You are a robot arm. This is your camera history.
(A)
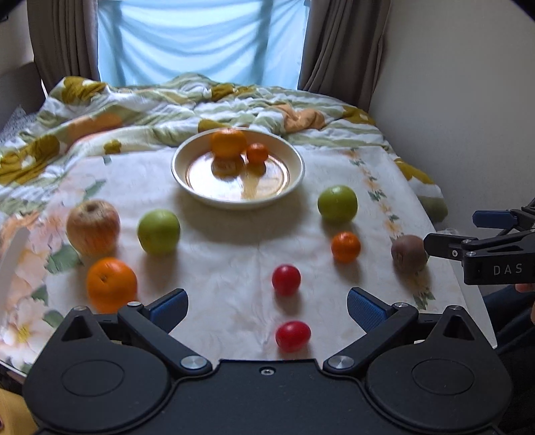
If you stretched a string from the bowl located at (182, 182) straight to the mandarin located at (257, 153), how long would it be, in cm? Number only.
13.1
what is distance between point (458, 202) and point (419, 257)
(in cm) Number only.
68.2
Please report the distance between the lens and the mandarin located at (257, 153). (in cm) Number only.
37.2
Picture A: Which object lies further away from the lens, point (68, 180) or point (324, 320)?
point (68, 180)
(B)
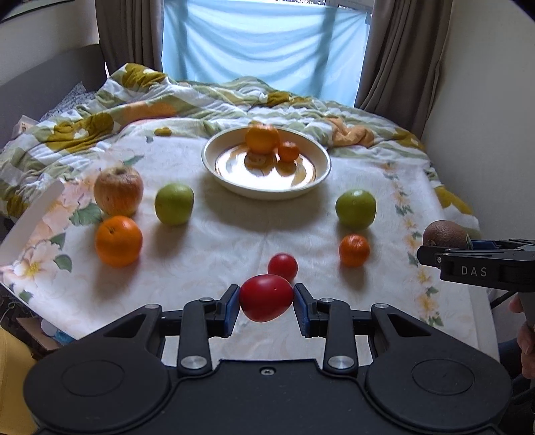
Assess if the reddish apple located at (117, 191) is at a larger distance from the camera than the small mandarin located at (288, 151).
no
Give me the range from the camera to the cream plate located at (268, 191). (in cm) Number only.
29.9
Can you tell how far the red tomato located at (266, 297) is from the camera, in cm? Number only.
13.0
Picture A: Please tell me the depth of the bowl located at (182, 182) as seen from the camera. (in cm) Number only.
30.0
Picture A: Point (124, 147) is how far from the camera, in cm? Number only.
66.5
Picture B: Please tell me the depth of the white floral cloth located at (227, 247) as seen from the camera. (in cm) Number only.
27.9
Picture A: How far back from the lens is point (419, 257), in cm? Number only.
27.3
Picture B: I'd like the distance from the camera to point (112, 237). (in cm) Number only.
22.2
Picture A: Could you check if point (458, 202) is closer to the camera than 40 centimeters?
no
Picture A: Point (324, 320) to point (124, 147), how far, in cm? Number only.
76.0
